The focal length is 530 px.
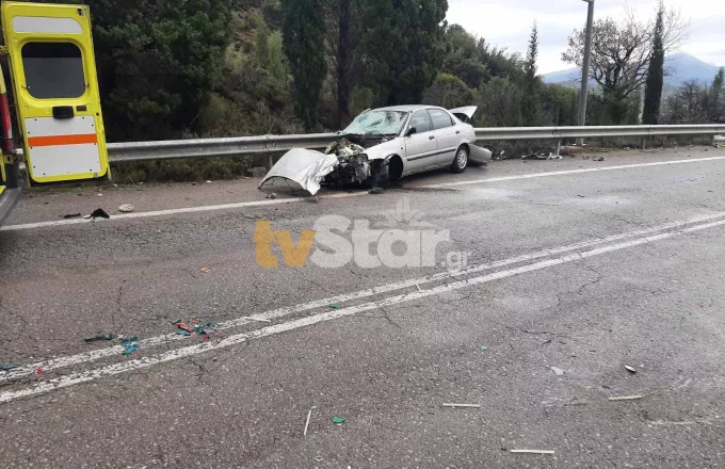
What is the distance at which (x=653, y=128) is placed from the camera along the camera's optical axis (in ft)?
56.1

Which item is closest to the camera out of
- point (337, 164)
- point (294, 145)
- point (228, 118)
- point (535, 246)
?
point (535, 246)

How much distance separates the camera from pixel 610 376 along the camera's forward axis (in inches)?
136

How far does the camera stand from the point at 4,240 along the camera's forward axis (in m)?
5.88

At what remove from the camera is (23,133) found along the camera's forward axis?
6.29m

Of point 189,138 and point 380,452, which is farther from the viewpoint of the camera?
point 189,138

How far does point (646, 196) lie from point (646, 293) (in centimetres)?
500

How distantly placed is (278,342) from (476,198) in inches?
226

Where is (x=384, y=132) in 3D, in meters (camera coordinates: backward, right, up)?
(-10.05, 0.42, 1.95)

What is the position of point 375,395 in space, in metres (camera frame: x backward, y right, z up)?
(-3.18, 0.08, -0.98)

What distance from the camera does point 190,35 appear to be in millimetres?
10922

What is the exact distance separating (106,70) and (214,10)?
2739mm

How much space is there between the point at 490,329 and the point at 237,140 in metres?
7.57

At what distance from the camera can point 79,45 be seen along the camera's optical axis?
6.59 metres

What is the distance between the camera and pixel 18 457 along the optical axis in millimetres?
2566

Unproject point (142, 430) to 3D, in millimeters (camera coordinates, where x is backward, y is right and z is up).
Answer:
(-2807, -1176, -1045)

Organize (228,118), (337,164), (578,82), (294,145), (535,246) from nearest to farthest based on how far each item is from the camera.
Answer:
(535,246), (337,164), (294,145), (228,118), (578,82)

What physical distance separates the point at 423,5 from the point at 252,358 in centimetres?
1469

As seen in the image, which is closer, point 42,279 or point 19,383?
point 19,383

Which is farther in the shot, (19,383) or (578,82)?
(578,82)

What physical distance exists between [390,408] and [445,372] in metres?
0.56

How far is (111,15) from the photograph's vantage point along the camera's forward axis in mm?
10484

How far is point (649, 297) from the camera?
186 inches
